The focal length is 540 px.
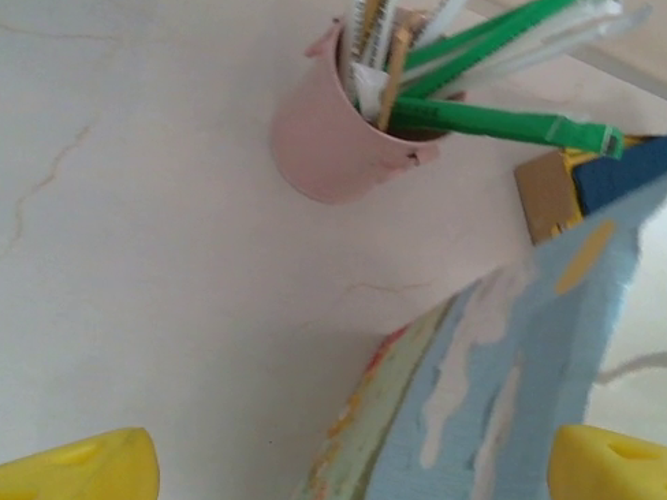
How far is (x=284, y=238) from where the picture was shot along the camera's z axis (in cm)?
38.8

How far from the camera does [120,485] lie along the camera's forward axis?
0.267 ft

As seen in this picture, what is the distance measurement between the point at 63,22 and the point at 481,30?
270 millimetres

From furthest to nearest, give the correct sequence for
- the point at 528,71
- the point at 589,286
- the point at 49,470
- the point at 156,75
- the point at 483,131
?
the point at 528,71, the point at 156,75, the point at 483,131, the point at 589,286, the point at 49,470

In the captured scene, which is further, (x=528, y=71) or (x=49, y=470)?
(x=528, y=71)

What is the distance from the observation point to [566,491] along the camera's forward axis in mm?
87

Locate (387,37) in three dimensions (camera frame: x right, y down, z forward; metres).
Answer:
(0.032, -0.125, 0.317)

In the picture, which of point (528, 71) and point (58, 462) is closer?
point (58, 462)

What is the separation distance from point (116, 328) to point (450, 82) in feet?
0.839

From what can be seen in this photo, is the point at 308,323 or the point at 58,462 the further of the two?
the point at 308,323

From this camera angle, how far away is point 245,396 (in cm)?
35.2

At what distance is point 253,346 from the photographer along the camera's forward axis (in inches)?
14.24

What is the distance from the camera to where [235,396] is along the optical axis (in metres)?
0.350

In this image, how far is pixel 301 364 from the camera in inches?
14.68

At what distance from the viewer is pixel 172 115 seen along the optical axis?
1.228 feet

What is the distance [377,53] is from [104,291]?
8.67 inches

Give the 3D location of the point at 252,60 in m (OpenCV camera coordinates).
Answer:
(-0.062, -0.143, 0.409)

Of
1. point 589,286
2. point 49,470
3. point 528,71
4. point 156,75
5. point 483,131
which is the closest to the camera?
point 49,470

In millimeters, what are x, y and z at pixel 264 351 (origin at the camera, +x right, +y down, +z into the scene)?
(-46, 69, 364)

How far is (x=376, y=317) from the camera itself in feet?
1.328

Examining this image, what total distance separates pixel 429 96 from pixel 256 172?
133 mm

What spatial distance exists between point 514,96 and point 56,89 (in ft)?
1.314

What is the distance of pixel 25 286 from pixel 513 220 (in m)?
0.385
